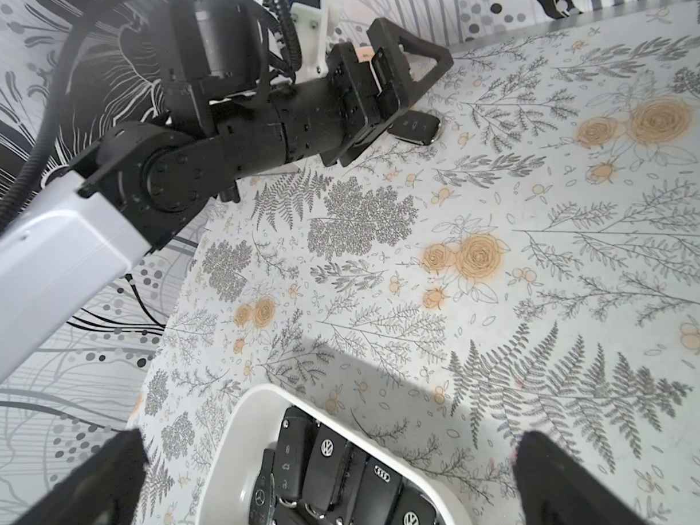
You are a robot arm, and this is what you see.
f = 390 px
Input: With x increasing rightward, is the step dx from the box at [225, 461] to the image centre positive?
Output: yes
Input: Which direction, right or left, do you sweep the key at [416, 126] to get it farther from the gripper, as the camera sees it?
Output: right
